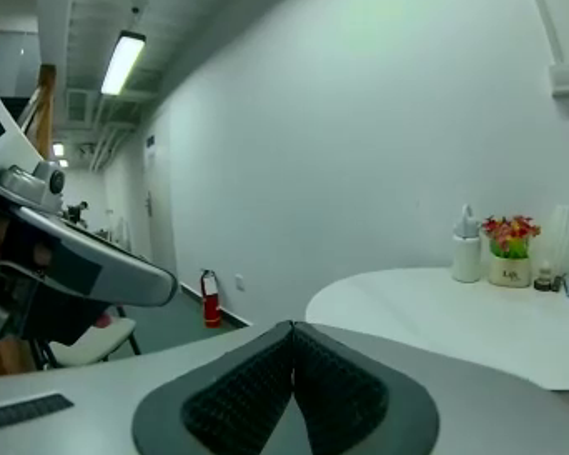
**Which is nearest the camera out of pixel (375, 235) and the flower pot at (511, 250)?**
The closer one is the flower pot at (511, 250).

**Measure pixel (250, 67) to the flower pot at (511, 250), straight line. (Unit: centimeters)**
~162.4 centimeters

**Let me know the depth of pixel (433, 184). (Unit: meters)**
Roughly 0.782 meters from the viewpoint.

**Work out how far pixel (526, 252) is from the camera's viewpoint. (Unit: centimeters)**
The depth is 51.2 centimeters.

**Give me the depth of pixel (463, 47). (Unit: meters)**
Roughly 0.608 meters.

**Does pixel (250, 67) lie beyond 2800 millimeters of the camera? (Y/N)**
N

